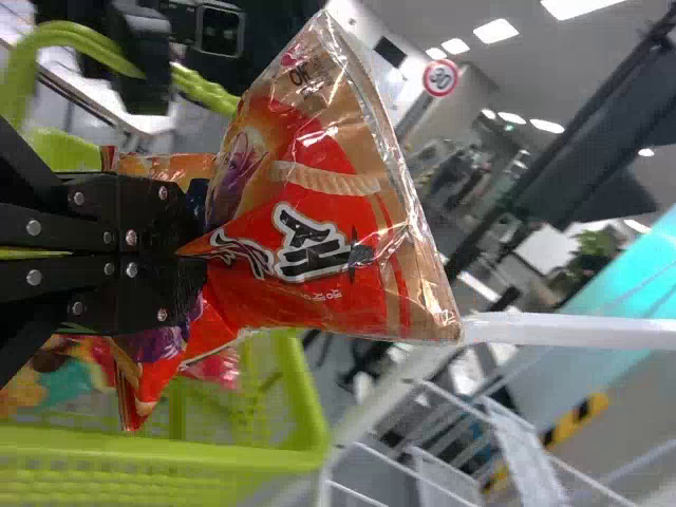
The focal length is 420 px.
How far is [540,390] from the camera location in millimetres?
1953

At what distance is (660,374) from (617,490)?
456 mm

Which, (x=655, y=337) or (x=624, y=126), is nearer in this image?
(x=655, y=337)

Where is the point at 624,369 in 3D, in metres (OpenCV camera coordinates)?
(1.140, 0.479, 1.667)

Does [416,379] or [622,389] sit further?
[622,389]

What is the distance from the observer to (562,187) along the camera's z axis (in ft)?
5.266

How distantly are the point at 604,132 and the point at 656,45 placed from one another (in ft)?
1.046

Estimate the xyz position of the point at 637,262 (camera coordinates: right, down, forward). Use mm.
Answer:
(1364, 53, 1909)

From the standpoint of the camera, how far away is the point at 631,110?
149.1 cm

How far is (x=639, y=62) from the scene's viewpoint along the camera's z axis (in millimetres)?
1482

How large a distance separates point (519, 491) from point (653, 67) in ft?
5.035

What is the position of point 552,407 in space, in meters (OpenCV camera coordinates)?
(0.941, 0.702, 1.850)

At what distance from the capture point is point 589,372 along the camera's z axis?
1772 millimetres

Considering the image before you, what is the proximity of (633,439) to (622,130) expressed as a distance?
44.15 inches

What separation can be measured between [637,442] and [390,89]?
7624 millimetres

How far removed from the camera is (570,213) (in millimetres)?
1585

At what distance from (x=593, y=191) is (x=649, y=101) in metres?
0.353

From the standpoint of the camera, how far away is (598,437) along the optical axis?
159.1 cm

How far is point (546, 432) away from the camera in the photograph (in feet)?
5.921

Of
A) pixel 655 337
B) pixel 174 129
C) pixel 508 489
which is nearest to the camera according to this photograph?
pixel 655 337

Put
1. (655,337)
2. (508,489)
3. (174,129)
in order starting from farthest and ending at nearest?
1. (508,489)
2. (174,129)
3. (655,337)

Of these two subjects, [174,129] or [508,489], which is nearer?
[174,129]

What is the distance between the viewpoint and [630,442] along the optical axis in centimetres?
148.4
